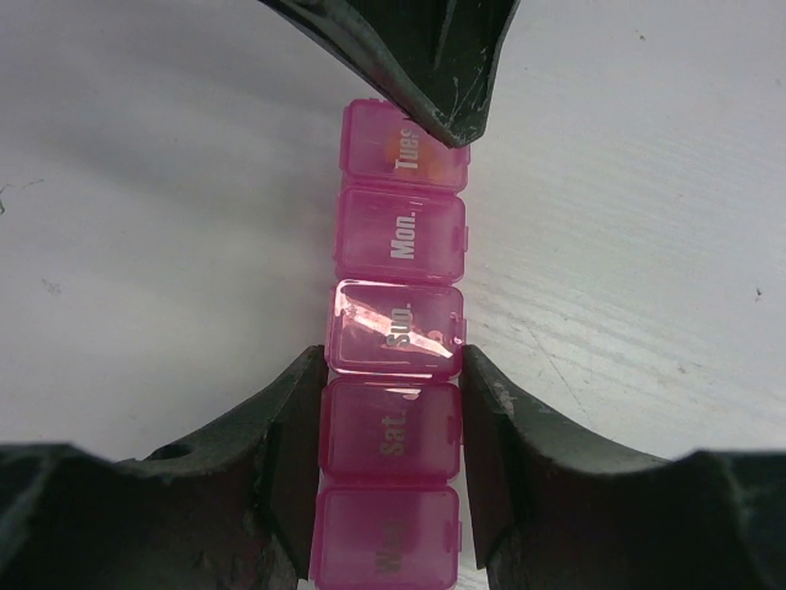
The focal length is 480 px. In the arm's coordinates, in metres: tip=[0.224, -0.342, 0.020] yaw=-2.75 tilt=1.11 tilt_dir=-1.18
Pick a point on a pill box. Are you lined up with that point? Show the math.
Pill box: pixel (388, 328)
Where the gripper would land if lowered straight down: (392, 356)
Gap right in the image ≈ -0.002 m
Gap up in the image ≈ 0.006 m
Image right, in the arm's axes = (cos(yaw), sin(yaw)) = (cos(-2.75), sin(-2.75)) = (-0.924, -0.382)
Image up, in the arm's axes = (-sin(yaw), cos(yaw)) = (0.382, -0.924)
Move = gap right × image right + gap up × image up = -0.002 × (-0.924, -0.382) + 0.006 × (0.382, -0.924) = (0.004, -0.005) m
Goal = tip + move = (0.224, -0.342) + (0.004, -0.005) = (0.228, -0.347) m
Length of the move = √(0.004² + (-0.005)²) = 0.006 m
Lined up (within 0.02 m)? 0.006 < 0.02, so yes
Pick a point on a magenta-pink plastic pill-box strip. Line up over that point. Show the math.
Magenta-pink plastic pill-box strip: pixel (386, 527)
Where the gripper would land if lowered straight down: (392, 356)
Gap right in the image ≈ -0.002 m
Gap up in the image ≈ -0.047 m
Image right, in the arm's axes = (cos(yaw), sin(yaw)) = (cos(-2.75), sin(-2.75)) = (-0.924, -0.382)
Image up, in the arm's axes = (-sin(yaw), cos(yaw)) = (0.382, -0.924)
Move = gap right × image right + gap up × image up = -0.002 × (-0.924, -0.382) + (-0.047) × (0.382, -0.924) = (-0.016, 0.044) m
Goal = tip + move = (0.224, -0.342) + (-0.016, 0.044) = (0.208, -0.298) m
Length of the move = √((-0.016)² + 0.044²) = 0.047 m
Already lined up (within 0.02 m)? 0.047 ≥ 0.02, so no
